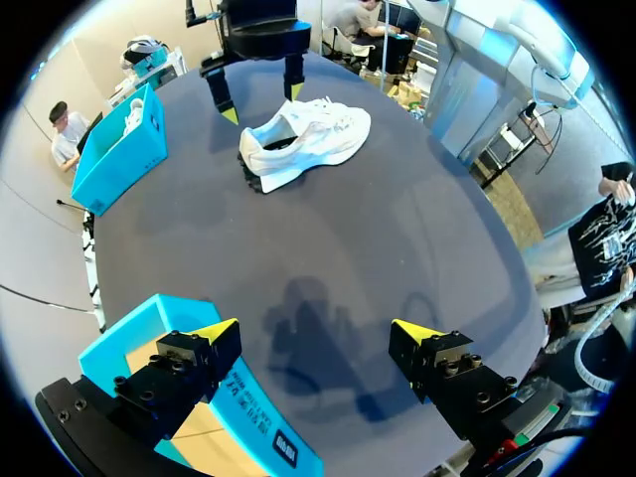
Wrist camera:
Q: Depth check: which is nearer the camera, the spot at pixel x=196, y=96 or the spot at pixel x=354, y=196?
A: The spot at pixel x=354, y=196
Q: Please tell me whether the spot at pixel x=372, y=78 or the spot at pixel x=297, y=406 is farther from the camera.
A: The spot at pixel x=372, y=78
Q: Tell me how far into the scene the spot at pixel x=298, y=196 sits, measured from the camera.
A: Around 15.0 inches
Q: Camera distance of the spot at pixel x=314, y=364?
A: Around 11.5 inches
Q: is the camera less than 20 inches away from the spot at pixel x=153, y=343
A: Yep
Q: How much distance lies between the spot at pixel x=297, y=406 and the spot at pixel x=298, y=196, point to point?
A: Around 14.6 inches
Q: What's the 3D distance the spot at pixel x=196, y=96 to the spot at pixel x=153, y=343?
A: Around 29.6 inches
